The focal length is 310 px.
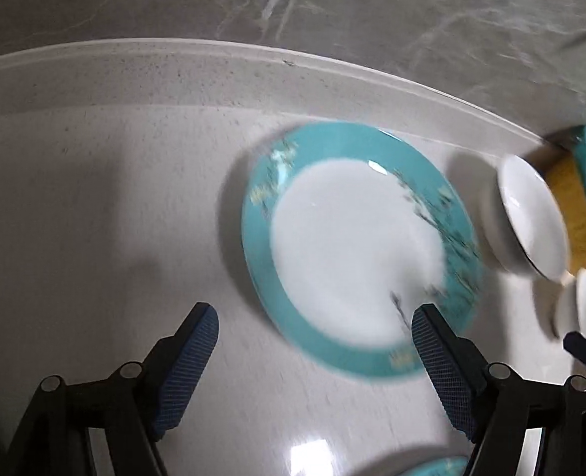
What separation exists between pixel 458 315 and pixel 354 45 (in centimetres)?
24.0

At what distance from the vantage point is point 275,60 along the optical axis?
0.215 meters

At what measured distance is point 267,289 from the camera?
195 millimetres

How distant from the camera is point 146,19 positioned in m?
0.164

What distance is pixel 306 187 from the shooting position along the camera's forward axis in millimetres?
242

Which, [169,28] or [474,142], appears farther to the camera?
[474,142]

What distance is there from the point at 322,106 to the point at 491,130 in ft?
0.748

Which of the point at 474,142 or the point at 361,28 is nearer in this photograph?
the point at 361,28

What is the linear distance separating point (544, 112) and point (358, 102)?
0.936ft

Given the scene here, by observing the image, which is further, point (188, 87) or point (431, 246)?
point (431, 246)

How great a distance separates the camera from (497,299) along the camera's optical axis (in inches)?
10.74

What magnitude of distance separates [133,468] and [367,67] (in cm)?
29.5

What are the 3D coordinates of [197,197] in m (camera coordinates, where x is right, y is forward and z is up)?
(-0.069, 0.214, 0.029)

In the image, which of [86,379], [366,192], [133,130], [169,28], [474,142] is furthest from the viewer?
[474,142]

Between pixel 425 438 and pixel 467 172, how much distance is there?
0.300m

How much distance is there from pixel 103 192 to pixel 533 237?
0.492 m

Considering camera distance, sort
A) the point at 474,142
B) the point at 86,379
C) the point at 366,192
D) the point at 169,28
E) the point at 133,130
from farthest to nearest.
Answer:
1. the point at 474,142
2. the point at 366,192
3. the point at 133,130
4. the point at 169,28
5. the point at 86,379

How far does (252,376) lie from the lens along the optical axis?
0.181 metres

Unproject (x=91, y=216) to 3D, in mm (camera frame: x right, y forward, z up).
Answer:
(-141, 183, 14)

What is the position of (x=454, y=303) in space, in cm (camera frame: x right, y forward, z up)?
(13.5, 23.1, -5.6)

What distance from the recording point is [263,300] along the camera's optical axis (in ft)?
0.619

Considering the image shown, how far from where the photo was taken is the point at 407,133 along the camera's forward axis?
31.3 centimetres

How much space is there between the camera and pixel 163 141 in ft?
0.726
